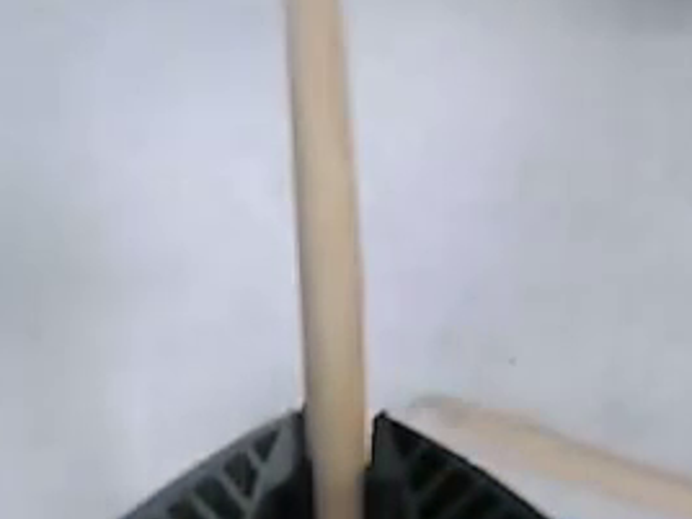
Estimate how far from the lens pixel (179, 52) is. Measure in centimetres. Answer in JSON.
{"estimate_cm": 15.6}
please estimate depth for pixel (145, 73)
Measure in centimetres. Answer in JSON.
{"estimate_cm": 15.8}
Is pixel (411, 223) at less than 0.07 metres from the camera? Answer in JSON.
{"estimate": false}
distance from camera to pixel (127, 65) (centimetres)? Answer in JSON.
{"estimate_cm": 15.7}
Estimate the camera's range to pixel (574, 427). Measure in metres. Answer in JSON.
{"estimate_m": 0.178}
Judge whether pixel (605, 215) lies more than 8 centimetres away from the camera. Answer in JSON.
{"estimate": true}
